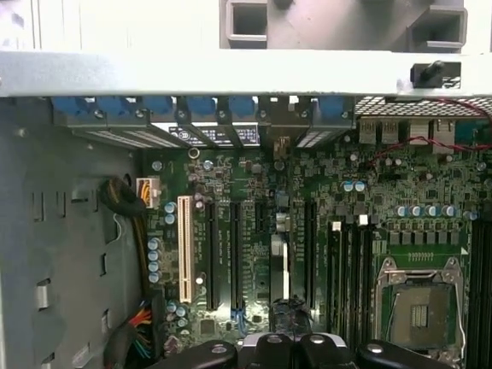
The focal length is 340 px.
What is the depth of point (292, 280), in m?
0.28
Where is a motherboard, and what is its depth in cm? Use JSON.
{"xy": [352, 226], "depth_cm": 27.4}
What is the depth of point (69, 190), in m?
0.18
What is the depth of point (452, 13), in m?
0.25
